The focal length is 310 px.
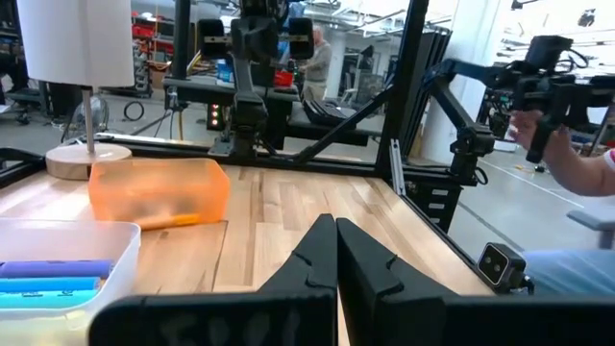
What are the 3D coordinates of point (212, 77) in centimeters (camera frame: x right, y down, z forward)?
(-33.6, -34.2, 106.9)

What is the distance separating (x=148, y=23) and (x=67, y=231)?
399.5cm

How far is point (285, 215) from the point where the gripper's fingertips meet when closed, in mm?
421

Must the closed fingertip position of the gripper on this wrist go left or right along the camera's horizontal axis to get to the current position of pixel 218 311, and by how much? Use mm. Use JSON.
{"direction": "left", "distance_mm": 21}

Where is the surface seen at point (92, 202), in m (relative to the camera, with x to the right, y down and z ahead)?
(-0.276, 0.033, 0.391)

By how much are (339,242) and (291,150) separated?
820 mm

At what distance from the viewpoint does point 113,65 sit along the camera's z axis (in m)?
0.512

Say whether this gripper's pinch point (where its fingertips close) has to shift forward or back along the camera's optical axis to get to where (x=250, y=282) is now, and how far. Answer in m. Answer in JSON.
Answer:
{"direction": "forward", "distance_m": 0.249}

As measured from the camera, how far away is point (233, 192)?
58.3 cm

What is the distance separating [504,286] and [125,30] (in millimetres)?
729

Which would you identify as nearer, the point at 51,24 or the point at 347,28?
the point at 51,24

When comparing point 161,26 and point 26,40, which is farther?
point 161,26

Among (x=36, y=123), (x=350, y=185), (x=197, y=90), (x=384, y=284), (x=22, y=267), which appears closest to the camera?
(x=384, y=284)

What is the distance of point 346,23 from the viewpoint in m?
3.931

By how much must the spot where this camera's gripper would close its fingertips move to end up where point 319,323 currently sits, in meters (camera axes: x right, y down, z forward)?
(-0.009, -0.002, -0.073)

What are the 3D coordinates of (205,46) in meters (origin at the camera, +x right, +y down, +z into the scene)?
(-0.173, -0.214, 0.509)

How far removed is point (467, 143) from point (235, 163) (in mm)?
585

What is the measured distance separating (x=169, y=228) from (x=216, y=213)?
0.222 feet

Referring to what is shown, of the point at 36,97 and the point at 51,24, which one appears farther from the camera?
the point at 36,97

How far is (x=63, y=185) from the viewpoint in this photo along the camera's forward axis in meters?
0.517

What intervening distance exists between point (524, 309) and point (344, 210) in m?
0.544

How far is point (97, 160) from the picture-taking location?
0.556 meters

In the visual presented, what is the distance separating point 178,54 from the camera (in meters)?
1.017

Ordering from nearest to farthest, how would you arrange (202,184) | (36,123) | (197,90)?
(202,184) → (197,90) → (36,123)

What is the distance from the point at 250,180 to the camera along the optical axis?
0.651 metres

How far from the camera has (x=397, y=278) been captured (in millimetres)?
65

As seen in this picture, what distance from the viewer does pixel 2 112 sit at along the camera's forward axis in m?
2.950
